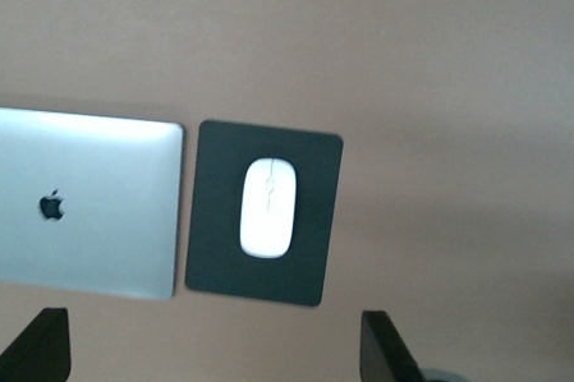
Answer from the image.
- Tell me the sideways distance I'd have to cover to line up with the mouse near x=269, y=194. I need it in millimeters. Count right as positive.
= 36
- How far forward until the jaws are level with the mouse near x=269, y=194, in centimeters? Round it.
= 39
